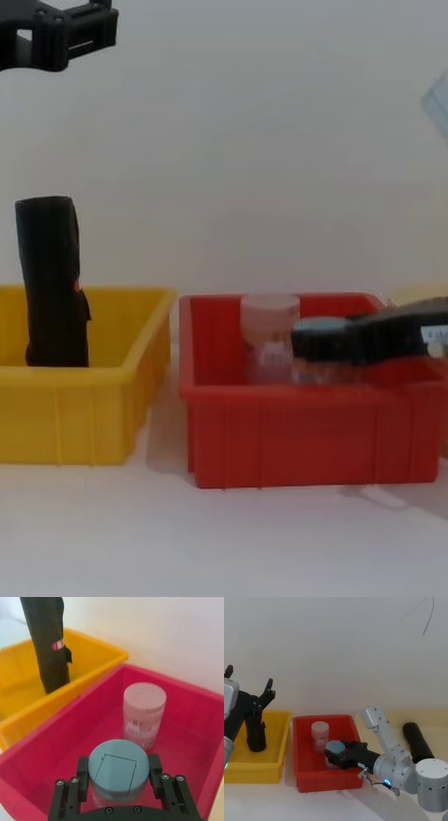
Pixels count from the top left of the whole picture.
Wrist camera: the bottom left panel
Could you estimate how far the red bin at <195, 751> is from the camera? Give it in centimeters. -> 27.9
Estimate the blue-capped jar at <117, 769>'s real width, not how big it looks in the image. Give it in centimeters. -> 4.9
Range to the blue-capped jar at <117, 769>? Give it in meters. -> 0.168
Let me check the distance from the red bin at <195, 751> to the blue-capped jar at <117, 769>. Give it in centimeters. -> 15.5
